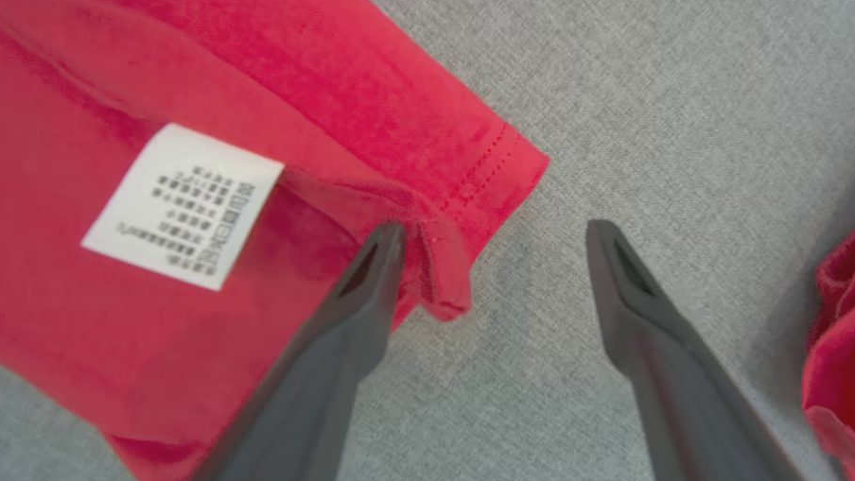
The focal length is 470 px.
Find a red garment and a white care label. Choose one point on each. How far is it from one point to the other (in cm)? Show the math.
Red garment: pixel (103, 0), depth ≈ 10.4 cm
White care label: pixel (170, 227), depth ≈ 9.1 cm
Difference in the image plane ≈ 5.7 cm
Depth difference = 10.4 − 9.1 = 1.3 cm
Straight-line distance = √(difference in the image plane² + depth difference²) = √(5.7² + 1.3²) = 5.8 cm
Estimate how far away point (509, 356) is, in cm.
15.0
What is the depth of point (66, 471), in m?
0.12
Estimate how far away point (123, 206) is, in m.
0.09
